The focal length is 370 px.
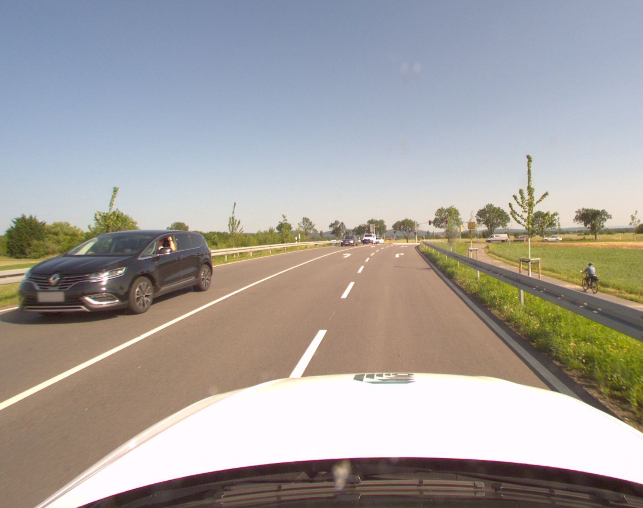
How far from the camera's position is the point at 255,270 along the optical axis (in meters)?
16.5

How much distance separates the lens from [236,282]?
12.5 metres

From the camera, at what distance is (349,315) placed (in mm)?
7043

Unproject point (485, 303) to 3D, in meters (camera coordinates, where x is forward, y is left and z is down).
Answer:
(7.49, -3.53, 1.05)

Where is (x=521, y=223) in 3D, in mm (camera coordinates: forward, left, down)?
(13711, -8056, -1182)

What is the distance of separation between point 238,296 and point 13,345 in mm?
4436

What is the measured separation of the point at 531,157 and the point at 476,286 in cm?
776

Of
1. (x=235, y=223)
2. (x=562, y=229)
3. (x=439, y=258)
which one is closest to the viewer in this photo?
(x=439, y=258)

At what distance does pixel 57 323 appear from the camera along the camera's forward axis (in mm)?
7399

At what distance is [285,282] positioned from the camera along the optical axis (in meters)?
12.4

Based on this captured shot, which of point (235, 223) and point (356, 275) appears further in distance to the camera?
point (235, 223)

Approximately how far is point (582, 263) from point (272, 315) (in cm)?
3475

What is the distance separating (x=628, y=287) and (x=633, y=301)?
385 centimetres

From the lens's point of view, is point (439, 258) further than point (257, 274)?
Yes

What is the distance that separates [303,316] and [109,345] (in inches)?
115

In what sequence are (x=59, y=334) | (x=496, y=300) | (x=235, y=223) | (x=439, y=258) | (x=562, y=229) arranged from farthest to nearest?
1. (x=562, y=229)
2. (x=235, y=223)
3. (x=439, y=258)
4. (x=496, y=300)
5. (x=59, y=334)

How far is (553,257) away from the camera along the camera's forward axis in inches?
1535

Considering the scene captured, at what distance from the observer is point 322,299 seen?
8966mm

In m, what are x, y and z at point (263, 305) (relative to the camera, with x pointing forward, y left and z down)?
(8.46, 1.21, 1.10)

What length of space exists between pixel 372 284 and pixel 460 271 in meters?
3.86

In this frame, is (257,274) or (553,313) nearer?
(553,313)

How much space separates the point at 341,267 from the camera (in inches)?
698

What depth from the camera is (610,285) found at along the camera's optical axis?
20.3 m
